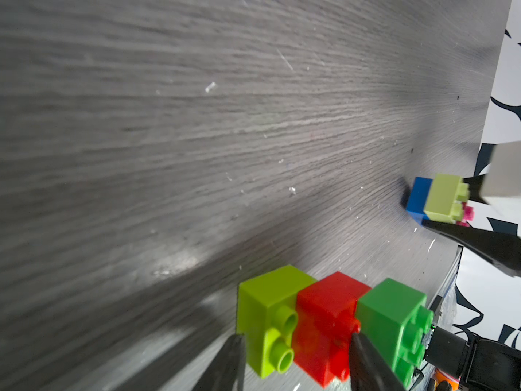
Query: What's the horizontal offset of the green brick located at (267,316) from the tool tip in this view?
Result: Left 0.009 m
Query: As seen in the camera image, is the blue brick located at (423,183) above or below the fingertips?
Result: Above
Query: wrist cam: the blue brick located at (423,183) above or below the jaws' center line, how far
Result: Up 0.008 m
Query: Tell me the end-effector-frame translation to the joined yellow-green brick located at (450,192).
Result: Right 0.129 m; up 0.010 m; forward 0.122 m
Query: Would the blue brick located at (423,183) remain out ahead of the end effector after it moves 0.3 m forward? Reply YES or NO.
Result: NO
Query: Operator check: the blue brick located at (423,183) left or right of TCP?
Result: Right
